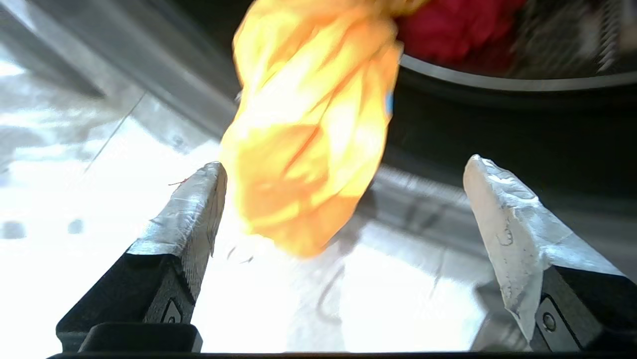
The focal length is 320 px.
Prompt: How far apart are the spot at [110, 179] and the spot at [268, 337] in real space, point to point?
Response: 40.5 centimeters

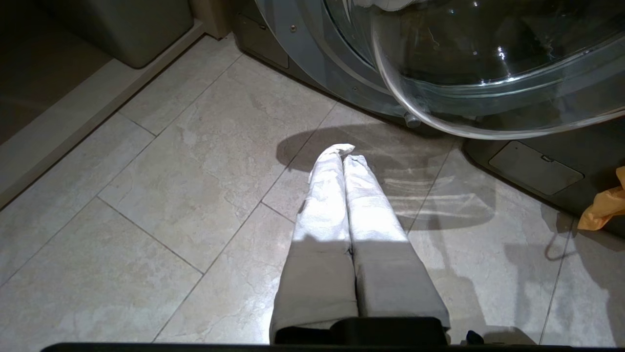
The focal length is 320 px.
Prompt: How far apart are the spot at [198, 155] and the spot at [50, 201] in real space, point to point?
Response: 36.0 centimeters

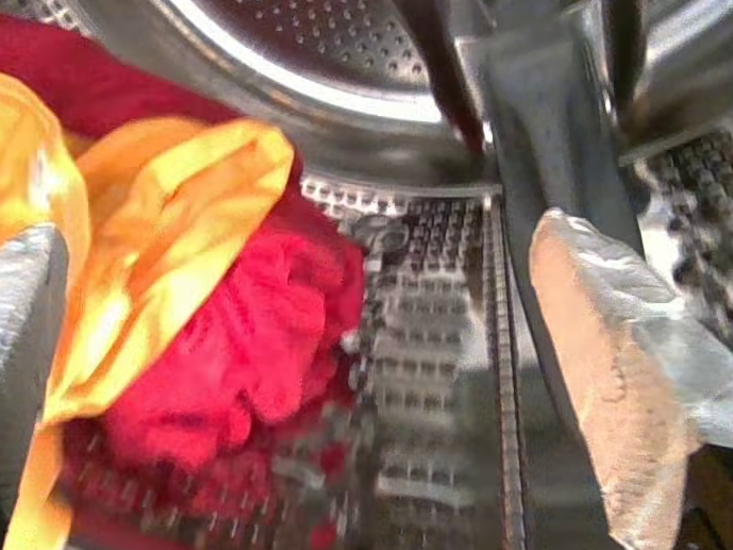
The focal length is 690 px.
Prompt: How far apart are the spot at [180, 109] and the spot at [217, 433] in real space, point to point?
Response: 16.5 centimeters

